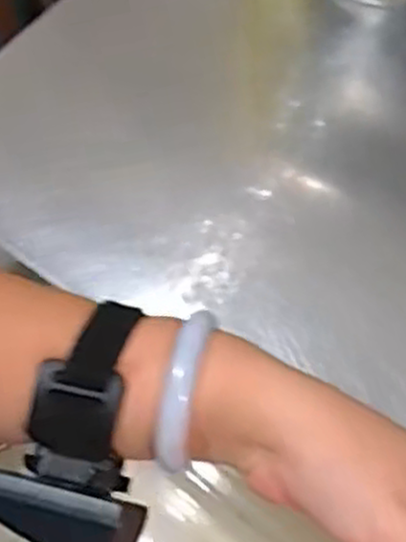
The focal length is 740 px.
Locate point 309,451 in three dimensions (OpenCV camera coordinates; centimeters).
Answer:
(4.0, 6.5, 28.9)

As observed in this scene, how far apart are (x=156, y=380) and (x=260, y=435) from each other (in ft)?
0.15

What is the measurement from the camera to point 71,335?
12.54 inches

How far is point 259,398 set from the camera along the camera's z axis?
301 millimetres

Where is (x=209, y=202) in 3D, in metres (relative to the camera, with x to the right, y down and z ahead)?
(0.006, -0.064, 0.680)

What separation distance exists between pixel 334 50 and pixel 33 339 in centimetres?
56.1

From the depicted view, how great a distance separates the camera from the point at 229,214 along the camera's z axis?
2.164 feet

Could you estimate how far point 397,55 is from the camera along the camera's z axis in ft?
2.45

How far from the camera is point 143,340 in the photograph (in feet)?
1.04

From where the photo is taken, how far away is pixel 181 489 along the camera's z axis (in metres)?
1.31

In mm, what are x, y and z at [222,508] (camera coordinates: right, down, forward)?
(36, 386, 1321)

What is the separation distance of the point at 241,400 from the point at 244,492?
41.13 inches

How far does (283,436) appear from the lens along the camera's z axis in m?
0.29

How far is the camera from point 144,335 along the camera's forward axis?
318 millimetres

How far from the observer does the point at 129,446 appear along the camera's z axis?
0.32 metres
